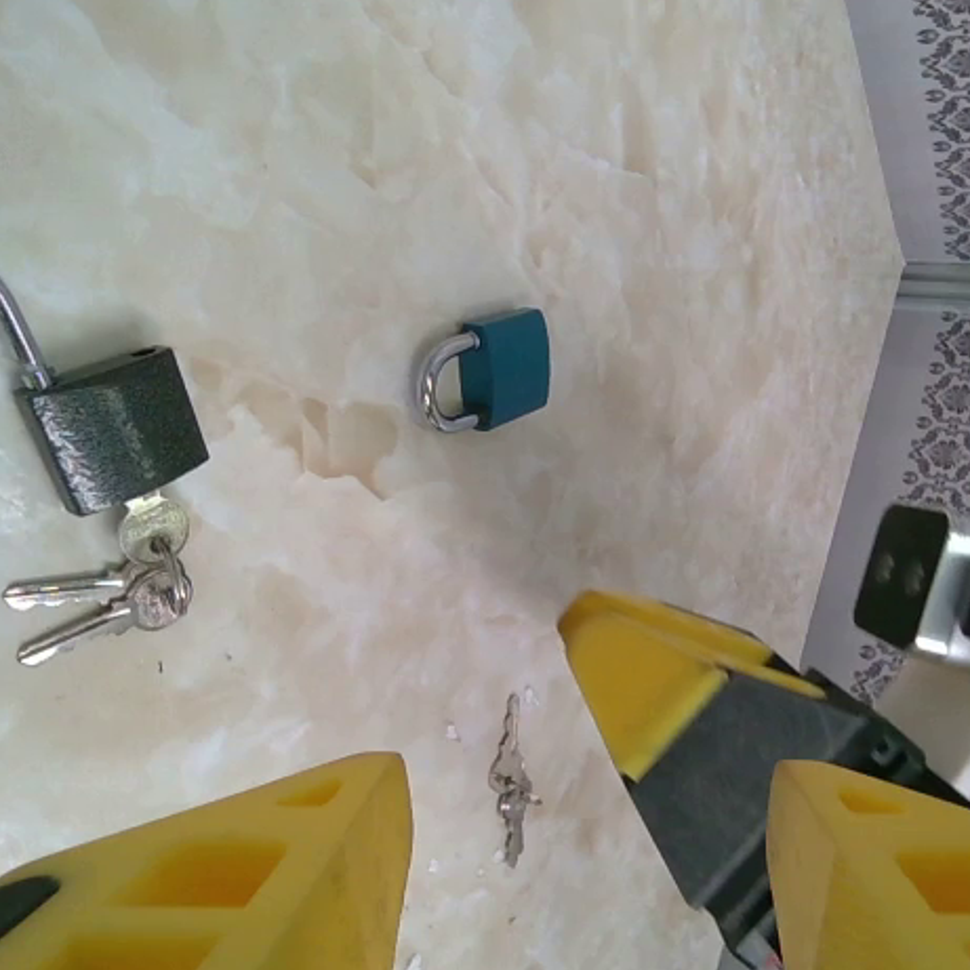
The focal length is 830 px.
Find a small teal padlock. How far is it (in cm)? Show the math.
Location: (501, 352)
Edge pixels: (473, 323), (498, 425)
Size in the image = sqrt((498 - 473)**2 + (425 - 323)**2) = 105 px
True size ~ 3.6 cm
Depth = focal length * true size / size in the image = 830 * 3.6 / 105 = 28.5 cm
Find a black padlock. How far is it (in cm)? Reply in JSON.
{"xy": [114, 426], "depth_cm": 17.6}
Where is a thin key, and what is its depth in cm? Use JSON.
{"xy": [99, 585], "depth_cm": 19.0}
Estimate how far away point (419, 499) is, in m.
0.281
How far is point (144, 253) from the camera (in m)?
0.187
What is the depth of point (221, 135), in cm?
19.8
